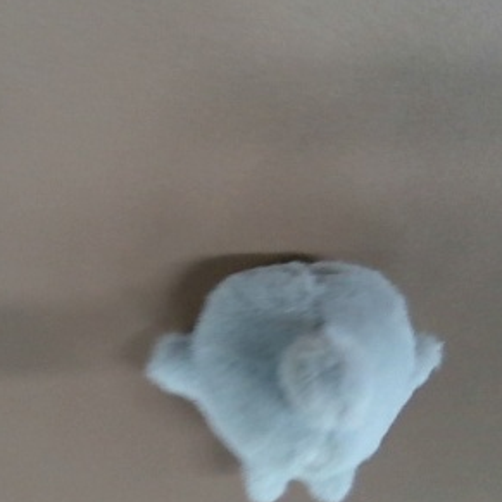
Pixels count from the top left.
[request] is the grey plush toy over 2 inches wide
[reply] yes
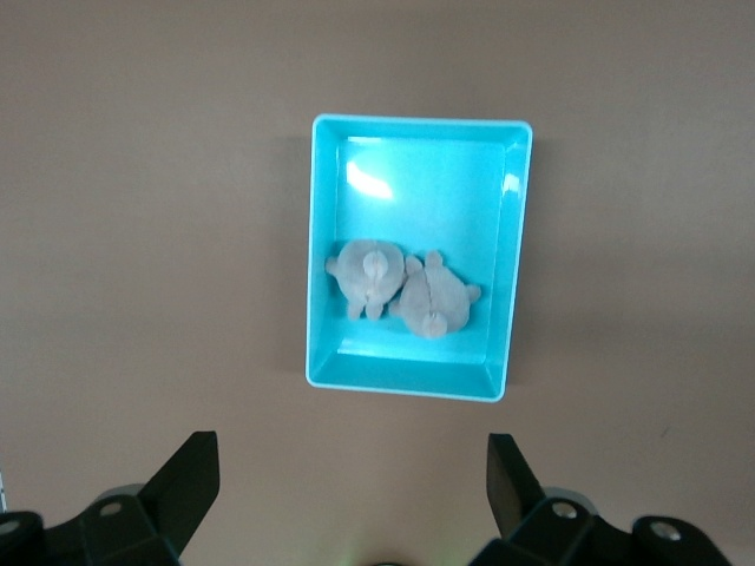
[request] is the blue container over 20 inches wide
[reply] no
